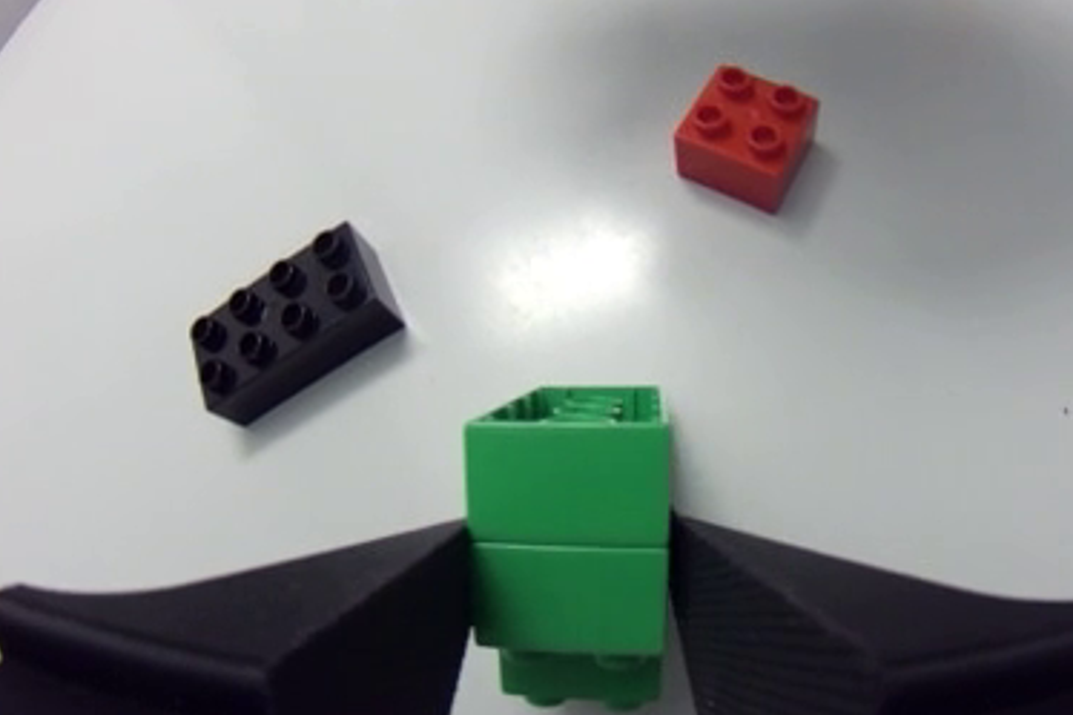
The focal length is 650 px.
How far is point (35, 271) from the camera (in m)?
0.25
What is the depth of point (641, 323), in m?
0.17
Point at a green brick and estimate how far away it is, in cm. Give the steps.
Position in the image: (572, 449)
Edges: (466, 468), (669, 468)
Apparent span = 669 − 466 = 203 px
Real span ≈ 3.1 cm
Depth = focal length × real span ÷ apparent span = 650 × 3.1 ÷ 203 = 9.9 cm
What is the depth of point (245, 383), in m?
0.17
